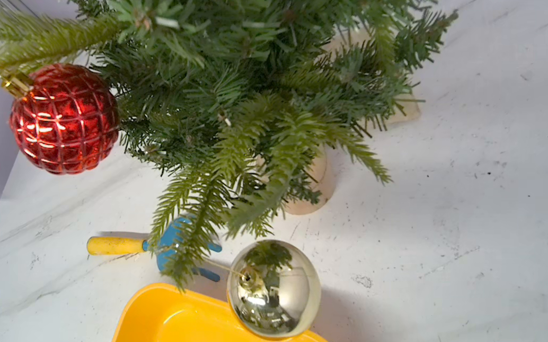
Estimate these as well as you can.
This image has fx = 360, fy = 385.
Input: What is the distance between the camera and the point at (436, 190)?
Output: Roughly 40.0 cm.
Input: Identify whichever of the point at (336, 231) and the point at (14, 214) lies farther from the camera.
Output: The point at (14, 214).
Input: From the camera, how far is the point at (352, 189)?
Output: Roughly 42.6 cm.
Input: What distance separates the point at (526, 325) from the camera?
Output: Roughly 33.9 cm.
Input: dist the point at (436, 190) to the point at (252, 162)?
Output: Roughly 26.4 cm.
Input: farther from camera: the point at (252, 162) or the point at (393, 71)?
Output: The point at (393, 71).
